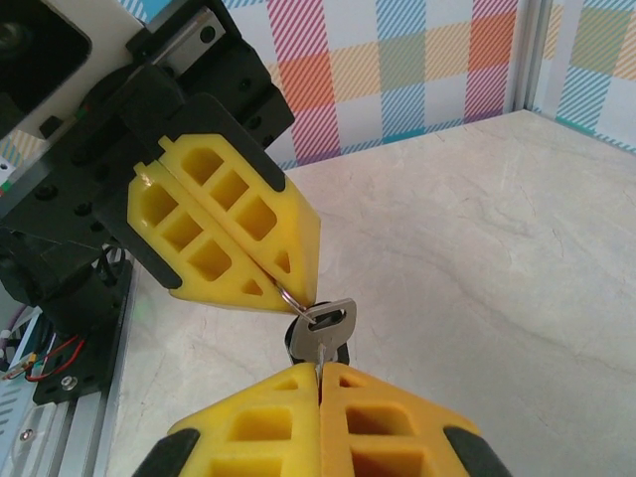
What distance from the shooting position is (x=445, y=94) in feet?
2.444

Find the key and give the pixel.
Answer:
(328,320)

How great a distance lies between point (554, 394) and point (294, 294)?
28.8cm

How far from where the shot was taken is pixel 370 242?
0.486m

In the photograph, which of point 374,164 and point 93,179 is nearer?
point 93,179

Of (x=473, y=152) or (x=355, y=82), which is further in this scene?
(x=355, y=82)

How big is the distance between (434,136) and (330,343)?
65.1cm

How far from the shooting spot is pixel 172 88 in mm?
120

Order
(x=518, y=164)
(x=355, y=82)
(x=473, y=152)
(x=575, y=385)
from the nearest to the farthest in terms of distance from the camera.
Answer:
1. (x=575, y=385)
2. (x=518, y=164)
3. (x=473, y=152)
4. (x=355, y=82)

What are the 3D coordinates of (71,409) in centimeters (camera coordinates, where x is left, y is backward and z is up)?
(22.6, -36.0, -15.8)

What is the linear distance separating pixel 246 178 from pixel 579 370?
1.089 feet

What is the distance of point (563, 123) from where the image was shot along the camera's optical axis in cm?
70.5

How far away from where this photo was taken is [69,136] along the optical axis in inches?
4.86

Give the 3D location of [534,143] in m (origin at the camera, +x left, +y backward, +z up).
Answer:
(-0.355, -0.623, 0.155)

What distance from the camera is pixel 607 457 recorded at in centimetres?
26.3

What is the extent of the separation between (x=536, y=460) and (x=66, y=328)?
1.440 ft

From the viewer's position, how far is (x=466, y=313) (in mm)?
377

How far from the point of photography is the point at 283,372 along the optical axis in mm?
85
